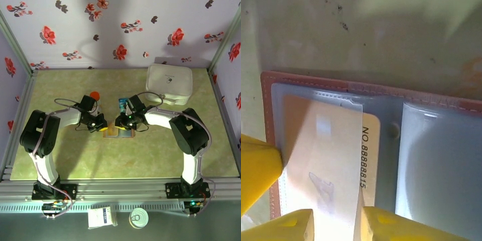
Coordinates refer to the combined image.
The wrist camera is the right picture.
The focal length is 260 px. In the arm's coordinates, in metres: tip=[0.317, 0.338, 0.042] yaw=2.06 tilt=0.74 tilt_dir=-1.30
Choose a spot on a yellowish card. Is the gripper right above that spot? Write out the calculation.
Yellowish card: pixel (324, 158)
Where the gripper would land: (363, 200)
Offset right in the image ≈ -0.021 m
Offset up in the image ≈ 0.012 m
Image right, in the arm's axes = (cos(yaw), sin(yaw)) = (cos(2.06), sin(2.06)) = (-0.470, 0.883)
Image up, in the arm's axes = (-sin(yaw), cos(yaw)) = (-0.883, -0.470)
Move = offset right · image right + offset up · image up = -0.021 · (-0.470, 0.883) + 0.012 · (-0.883, -0.470) = (-0.001, -0.024) m
New position = tip + move = (0.317, 0.338) + (-0.001, -0.024) = (0.316, 0.314) m
Length of the move = √((-0.001)² + (-0.024)²) = 0.024 m
Lined up (within 0.02 m)? 0.024 ≥ 0.02, so no
